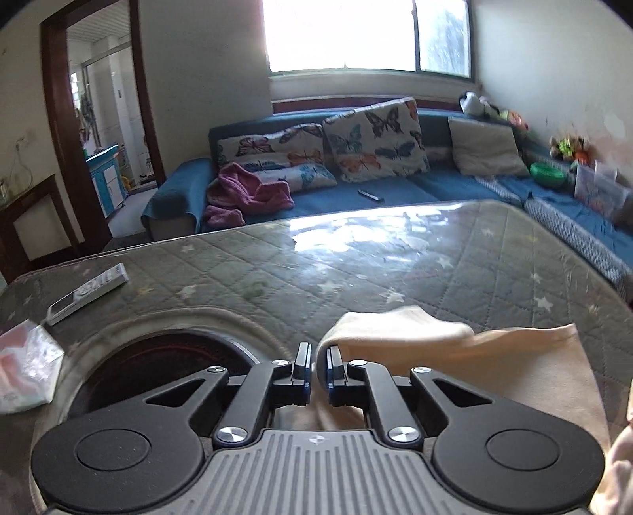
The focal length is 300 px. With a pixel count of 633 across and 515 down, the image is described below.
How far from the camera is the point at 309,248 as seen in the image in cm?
39.8

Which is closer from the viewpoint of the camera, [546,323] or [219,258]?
[546,323]

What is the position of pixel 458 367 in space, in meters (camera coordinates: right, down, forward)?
(0.109, 0.070, 0.204)

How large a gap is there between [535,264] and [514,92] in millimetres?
2528

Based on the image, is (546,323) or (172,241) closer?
(546,323)

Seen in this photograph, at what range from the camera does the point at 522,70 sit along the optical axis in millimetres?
1531

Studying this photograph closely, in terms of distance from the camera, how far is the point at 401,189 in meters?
1.42

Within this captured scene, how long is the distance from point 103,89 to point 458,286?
438.9cm

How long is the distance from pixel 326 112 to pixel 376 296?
162.5 cm

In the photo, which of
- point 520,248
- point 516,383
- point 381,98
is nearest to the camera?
point 516,383

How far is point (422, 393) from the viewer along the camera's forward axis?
0.08 m

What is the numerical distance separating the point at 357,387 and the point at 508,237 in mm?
424

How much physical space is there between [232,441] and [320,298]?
261 millimetres

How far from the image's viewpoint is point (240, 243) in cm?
42.3

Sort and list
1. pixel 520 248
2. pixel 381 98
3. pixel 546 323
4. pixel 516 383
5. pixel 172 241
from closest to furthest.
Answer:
pixel 516 383
pixel 546 323
pixel 520 248
pixel 172 241
pixel 381 98

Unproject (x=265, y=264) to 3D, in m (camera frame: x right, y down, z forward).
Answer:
(-0.069, -0.018, 0.376)

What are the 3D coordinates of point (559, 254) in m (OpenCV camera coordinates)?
(0.379, -0.037, 0.347)

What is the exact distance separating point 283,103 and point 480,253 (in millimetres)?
1806

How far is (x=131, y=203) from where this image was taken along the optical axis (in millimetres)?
2699

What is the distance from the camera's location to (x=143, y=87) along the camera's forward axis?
1.29 meters

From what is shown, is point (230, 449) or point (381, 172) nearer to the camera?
point (230, 449)

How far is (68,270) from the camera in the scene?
41.2 centimetres

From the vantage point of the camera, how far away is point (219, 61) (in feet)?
4.36
